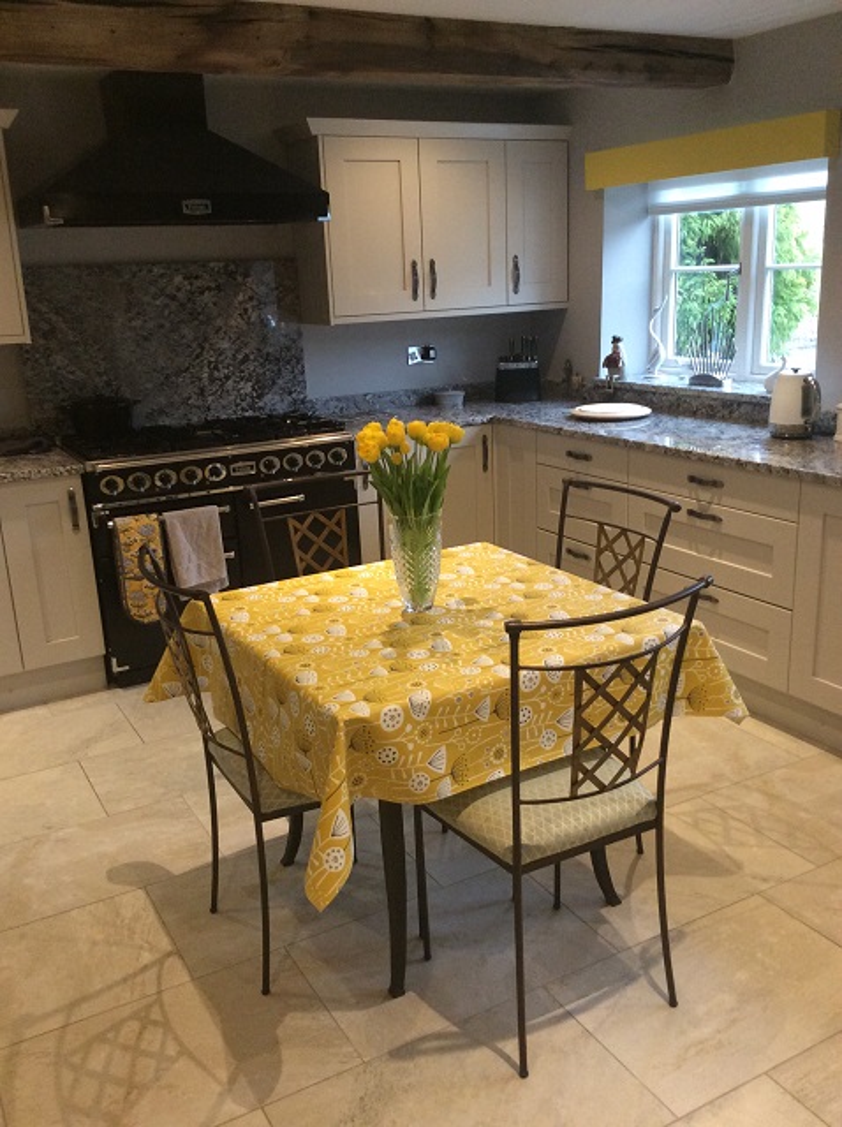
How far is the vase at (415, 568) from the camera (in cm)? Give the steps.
Edge pixels: (416, 517), (416, 613)
Real size ≈ 22.6 cm
Apparent size = 613 - 517 = 96 px
Focal length ≈ 1040 px
Distance from the camera = focal length * real size / apparent size = 1040 * 22.6 / 96 = 244.8 cm
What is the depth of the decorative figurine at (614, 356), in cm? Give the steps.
Edge pixels: (613, 335), (613, 382)
Real size ≈ 21.3 cm
Apparent size = 382 - 335 = 47 px
Distance from the camera = focal length * real size / apparent size = 1040 * 21.3 / 47 = 471.3 cm
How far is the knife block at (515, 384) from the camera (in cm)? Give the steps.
Edge pixels: (494, 382), (540, 382)
Real size ≈ 21.8 cm
Apparent size = 540 - 494 = 46 px
Distance from the camera = focal length * real size / apparent size = 1040 * 21.8 / 46 = 492.9 cm
